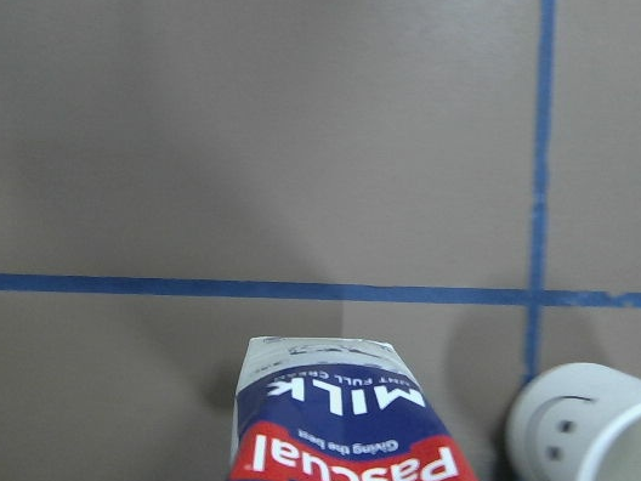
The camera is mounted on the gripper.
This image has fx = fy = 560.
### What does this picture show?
It shows a Pascual milk package and part of a white object over a grey surface marked with blue lines.

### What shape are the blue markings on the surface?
Straight lines

### Find the distance between pixel (78, 34) and the camera. I need it in centimetres.
31.8 centimetres

### Depth estimate for pixel (135, 105), please. I need it in centimetres.
32.3 centimetres

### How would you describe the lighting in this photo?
The lighting is fairly dim, with soft shadows on the surface.

### depth of pixel (139, 281)
I need it in centimetres.
32.5 centimetres

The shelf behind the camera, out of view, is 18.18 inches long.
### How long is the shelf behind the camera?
18.18 inches

### What depth does the camera see the point @ (551, 434) at? I need it in centimetres.
30.6 centimetres

